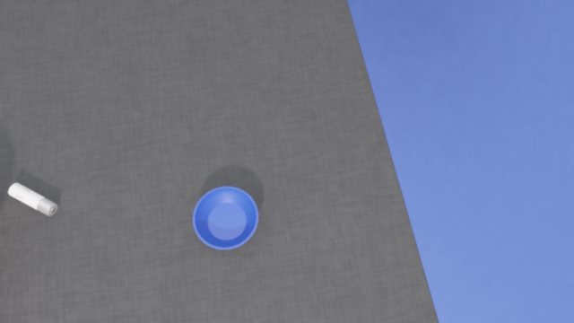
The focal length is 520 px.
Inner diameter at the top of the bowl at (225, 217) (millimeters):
79
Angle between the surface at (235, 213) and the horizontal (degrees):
0
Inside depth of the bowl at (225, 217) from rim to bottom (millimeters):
18
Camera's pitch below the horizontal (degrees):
67
